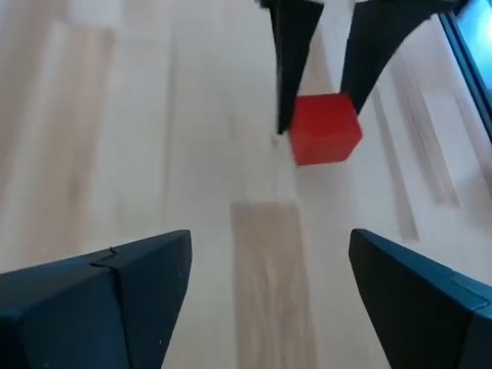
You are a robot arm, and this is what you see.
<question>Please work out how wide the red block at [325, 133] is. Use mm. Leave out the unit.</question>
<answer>39</answer>
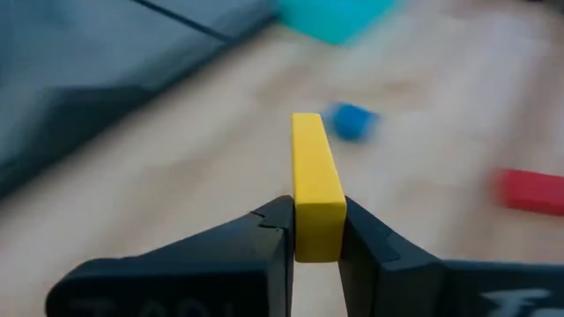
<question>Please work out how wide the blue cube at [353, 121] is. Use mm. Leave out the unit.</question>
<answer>40</answer>
